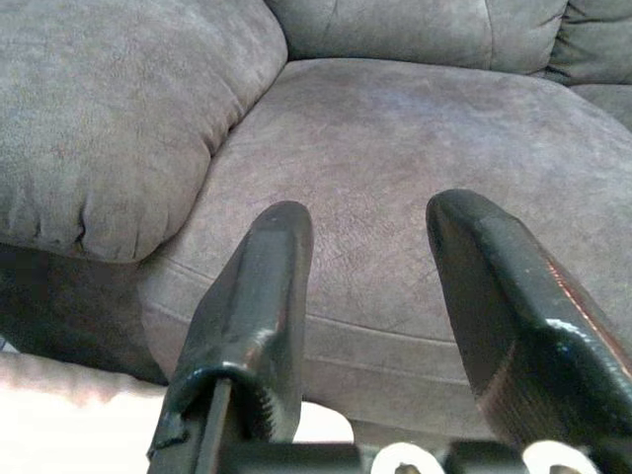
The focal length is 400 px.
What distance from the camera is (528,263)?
63 mm

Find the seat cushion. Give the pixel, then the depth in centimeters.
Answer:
(415, 177), 35.7 centimeters

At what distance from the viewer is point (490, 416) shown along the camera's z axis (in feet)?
0.234

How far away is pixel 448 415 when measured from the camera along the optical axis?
0.354m

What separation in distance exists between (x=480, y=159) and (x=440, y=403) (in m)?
0.223

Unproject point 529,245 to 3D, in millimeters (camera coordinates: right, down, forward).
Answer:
(36, 3, 67)

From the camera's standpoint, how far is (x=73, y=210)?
244 mm

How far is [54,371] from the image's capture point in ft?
1.226

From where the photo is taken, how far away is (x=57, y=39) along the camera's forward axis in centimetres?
28.3

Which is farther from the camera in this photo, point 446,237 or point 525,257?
point 446,237

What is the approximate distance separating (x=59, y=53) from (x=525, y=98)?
19.52 inches

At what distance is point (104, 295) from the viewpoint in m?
0.345

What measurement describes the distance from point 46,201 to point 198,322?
23.0 centimetres

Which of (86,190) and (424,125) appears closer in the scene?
(86,190)

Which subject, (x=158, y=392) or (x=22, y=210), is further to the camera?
(x=158, y=392)

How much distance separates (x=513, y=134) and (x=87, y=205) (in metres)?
0.391

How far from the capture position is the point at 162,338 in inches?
13.29

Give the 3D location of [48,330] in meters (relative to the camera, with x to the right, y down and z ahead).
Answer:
(-0.266, 0.100, 0.397)
